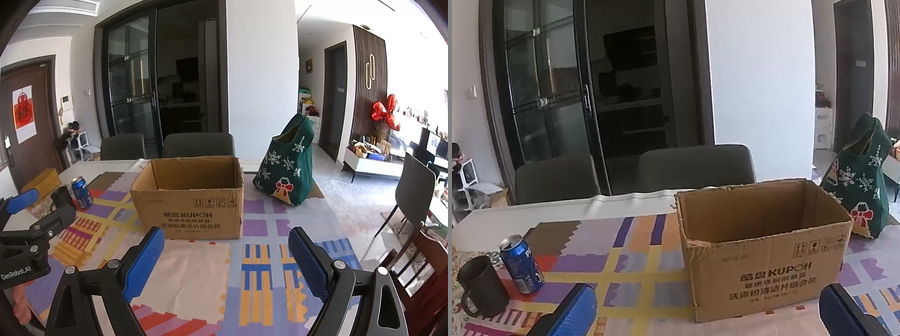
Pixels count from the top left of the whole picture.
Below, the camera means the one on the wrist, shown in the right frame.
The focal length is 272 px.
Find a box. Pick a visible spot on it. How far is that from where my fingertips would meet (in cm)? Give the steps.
Where the fingertips would meet: at (707, 279), depth ≈ 13.1 cm
Box: at (764, 248), depth ≈ 32.0 cm
Forward = object depth - fingertip depth = 32.0 - 13.1 = 18.9 cm
Right of the fingertips ≈ 6.9 cm
Down from the fingertips ≈ 1.4 cm
Distance = sqrt(forward^2 + right^2 + down^2) = sqrt(18.9^2 + 6.9^2 + 1.4^2) = 20.2 cm
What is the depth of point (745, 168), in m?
0.832
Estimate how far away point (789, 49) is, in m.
1.252
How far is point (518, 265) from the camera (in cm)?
39.8
